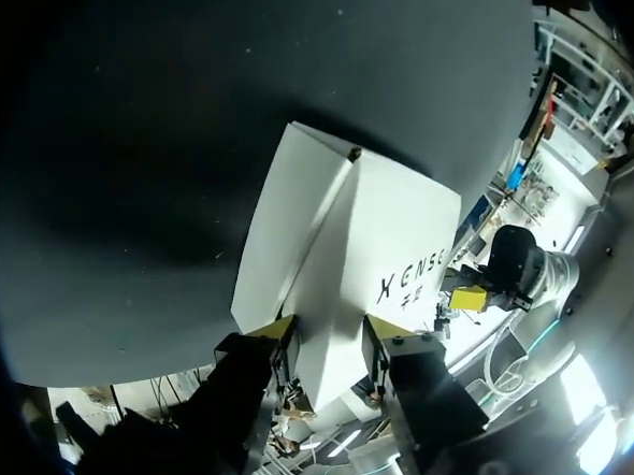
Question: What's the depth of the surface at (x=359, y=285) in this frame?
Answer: Around 10.1 cm

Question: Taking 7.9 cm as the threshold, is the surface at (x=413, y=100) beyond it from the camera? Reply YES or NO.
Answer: YES

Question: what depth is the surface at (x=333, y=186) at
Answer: Around 8.2 cm

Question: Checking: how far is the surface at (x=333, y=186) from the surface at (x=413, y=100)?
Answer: Around 10.0 cm

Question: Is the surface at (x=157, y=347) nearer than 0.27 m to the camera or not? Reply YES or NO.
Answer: YES

